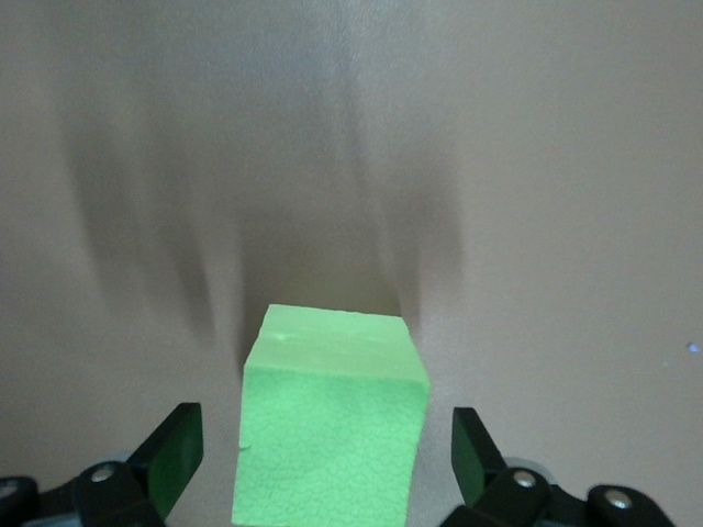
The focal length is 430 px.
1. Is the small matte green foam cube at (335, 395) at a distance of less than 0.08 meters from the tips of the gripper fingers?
Yes
